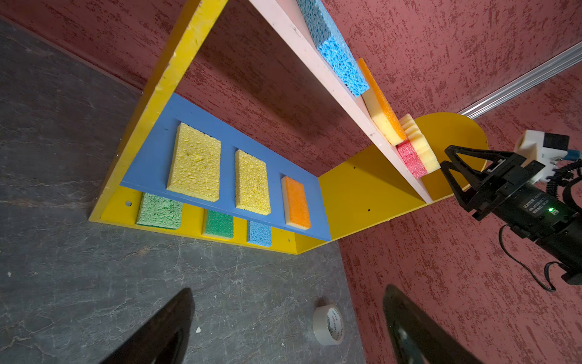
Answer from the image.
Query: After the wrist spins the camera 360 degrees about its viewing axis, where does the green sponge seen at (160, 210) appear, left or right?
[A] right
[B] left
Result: B
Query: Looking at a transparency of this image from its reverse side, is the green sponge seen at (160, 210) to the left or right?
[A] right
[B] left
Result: A
